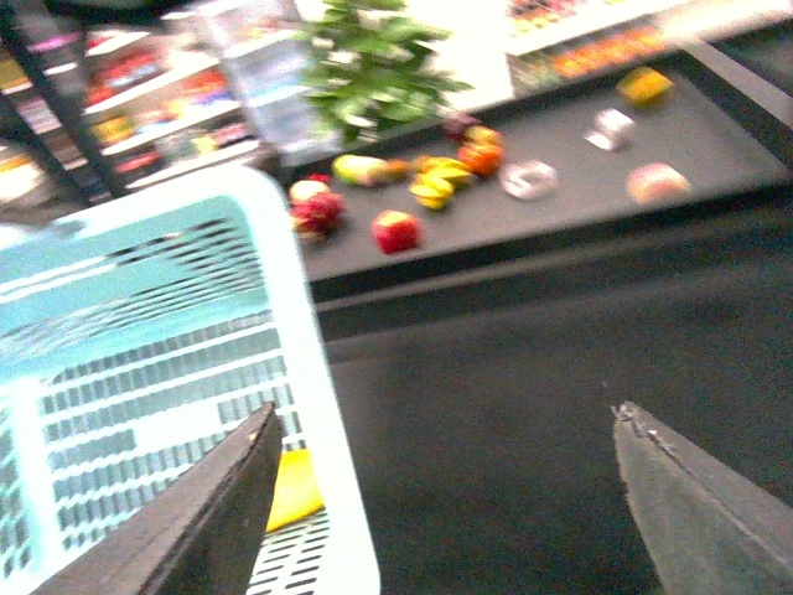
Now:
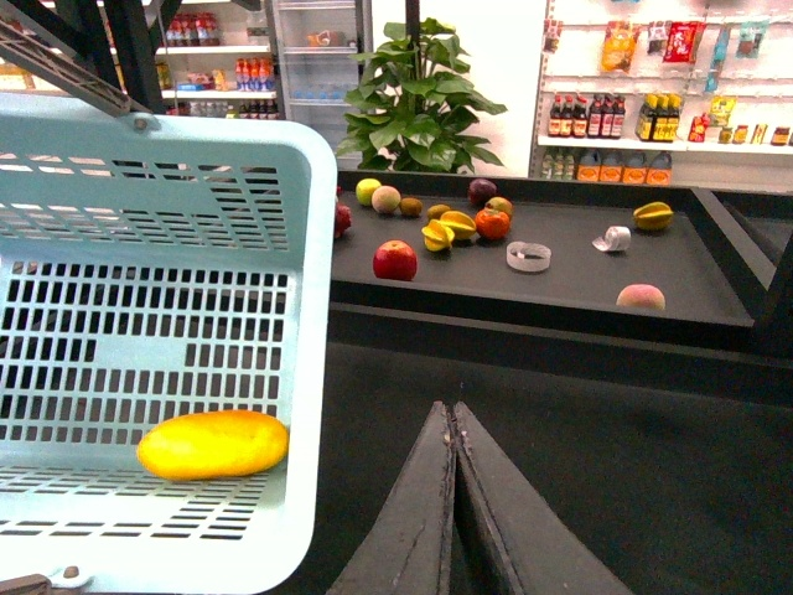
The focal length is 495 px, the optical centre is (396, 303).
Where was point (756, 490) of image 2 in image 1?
out of view
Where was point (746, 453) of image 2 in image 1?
out of view
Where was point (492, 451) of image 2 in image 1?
on the gripper
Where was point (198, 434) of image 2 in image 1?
hidden
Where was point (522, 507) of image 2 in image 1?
on the gripper
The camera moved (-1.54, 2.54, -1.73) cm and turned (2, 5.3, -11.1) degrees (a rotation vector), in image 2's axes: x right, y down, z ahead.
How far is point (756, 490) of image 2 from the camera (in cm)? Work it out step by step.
Match in image 1: out of view, so can't triangulate
Depth ≈ 57.8 cm
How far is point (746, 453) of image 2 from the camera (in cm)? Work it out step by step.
Match in image 1: out of view, so can't triangulate
Depth ≈ 62.3 cm
